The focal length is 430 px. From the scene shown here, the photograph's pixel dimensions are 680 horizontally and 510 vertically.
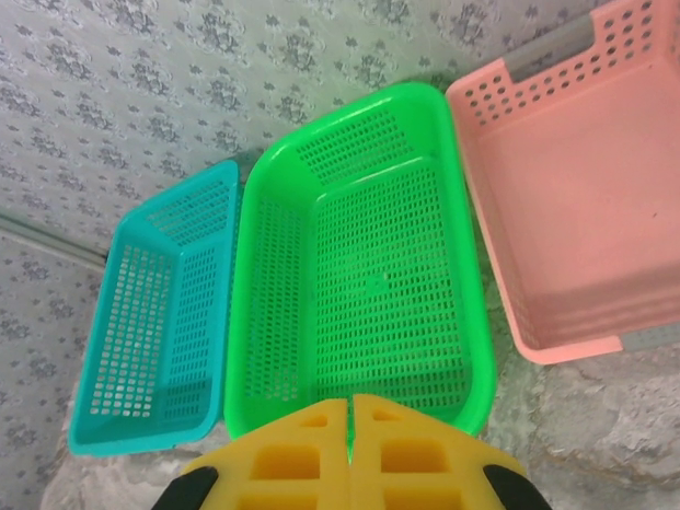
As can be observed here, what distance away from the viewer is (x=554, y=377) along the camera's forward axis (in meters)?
0.364

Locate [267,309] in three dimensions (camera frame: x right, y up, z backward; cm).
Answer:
(-8.2, -6.2, -49.0)

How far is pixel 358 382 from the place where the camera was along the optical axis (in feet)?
1.499

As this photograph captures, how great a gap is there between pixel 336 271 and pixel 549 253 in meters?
0.240

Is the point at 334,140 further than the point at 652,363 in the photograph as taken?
Yes

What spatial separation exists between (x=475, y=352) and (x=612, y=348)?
0.088 m

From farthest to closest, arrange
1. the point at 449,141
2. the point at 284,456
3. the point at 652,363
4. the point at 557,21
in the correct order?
the point at 557,21 → the point at 449,141 → the point at 652,363 → the point at 284,456

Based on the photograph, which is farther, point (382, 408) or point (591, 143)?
point (591, 143)

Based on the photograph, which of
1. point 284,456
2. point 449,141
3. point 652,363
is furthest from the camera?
point 449,141

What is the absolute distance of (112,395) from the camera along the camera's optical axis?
22.86 inches

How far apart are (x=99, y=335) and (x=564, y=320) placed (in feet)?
1.900

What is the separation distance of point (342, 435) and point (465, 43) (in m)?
0.488

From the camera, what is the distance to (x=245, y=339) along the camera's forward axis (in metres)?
0.454

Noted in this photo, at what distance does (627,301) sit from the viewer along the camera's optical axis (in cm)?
35.3

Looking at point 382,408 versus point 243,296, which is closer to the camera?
point 382,408

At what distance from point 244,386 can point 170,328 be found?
0.286 meters

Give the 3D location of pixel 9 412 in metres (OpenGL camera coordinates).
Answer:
(-0.568, -0.270, -0.732)

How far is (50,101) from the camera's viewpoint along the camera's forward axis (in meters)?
0.544

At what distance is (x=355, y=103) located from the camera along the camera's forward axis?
0.491 m

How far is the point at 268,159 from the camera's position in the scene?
54.3 cm

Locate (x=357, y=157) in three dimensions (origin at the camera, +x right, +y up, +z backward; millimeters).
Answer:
(22, 123, -539)

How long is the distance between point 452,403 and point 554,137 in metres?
0.291

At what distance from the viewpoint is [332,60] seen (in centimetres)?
48.4
